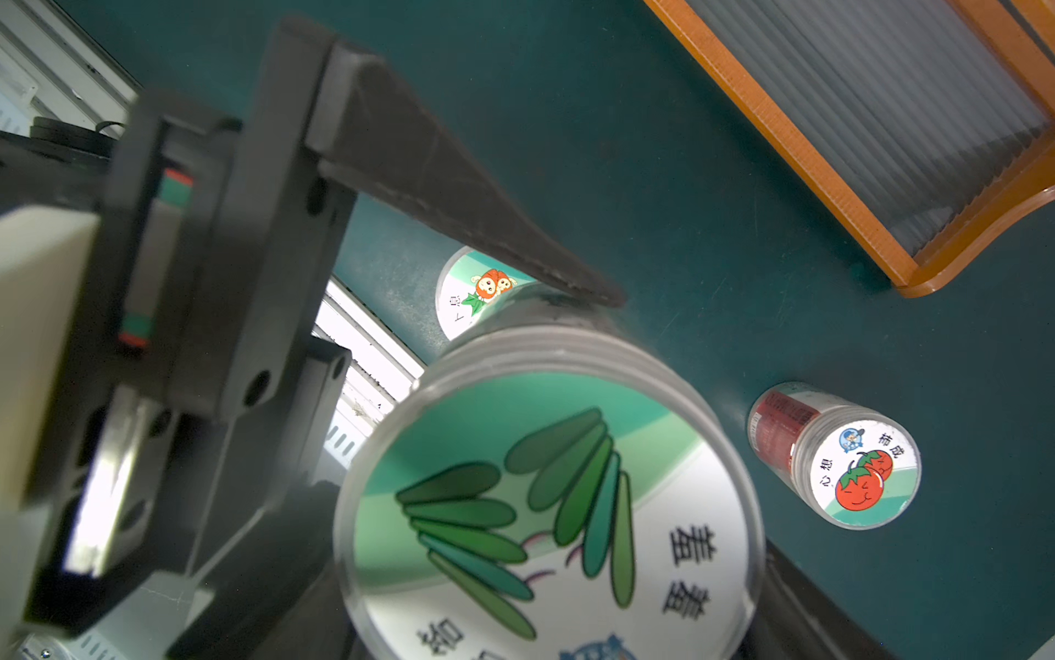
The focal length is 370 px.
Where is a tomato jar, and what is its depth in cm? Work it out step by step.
Pixel: (840, 452)
Edges: (808, 504), (855, 404)
Apparent size = √((855 - 808)² + (504 - 404)²) = 110 px
True size ≈ 7.8 cm
Distance = focal length × true size / apparent size = 370 × 7.8 / 110 = 26.2 cm
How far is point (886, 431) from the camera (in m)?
0.269
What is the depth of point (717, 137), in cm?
33.9
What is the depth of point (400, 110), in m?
0.070
